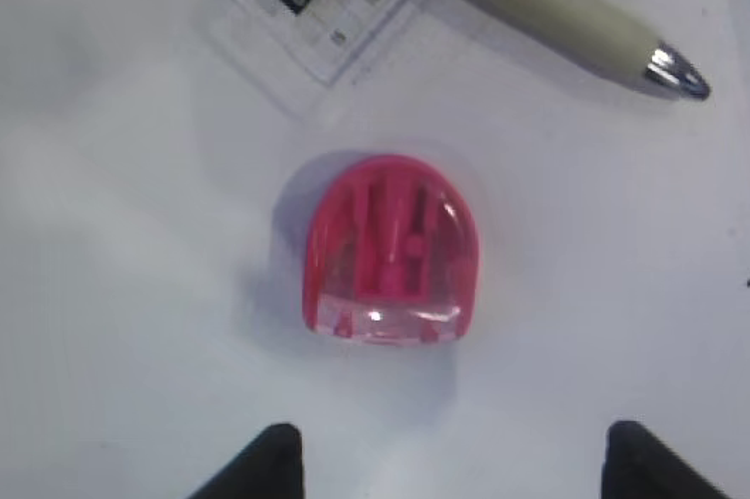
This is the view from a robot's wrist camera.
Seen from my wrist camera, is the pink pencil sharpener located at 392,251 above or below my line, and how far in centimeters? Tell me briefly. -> Roughly 2.8 centimeters up.
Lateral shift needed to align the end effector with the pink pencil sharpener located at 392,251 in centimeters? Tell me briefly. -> 1.3 centimeters to the left or so.
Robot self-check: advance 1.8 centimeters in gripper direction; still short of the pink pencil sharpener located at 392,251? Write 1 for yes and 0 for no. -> 1
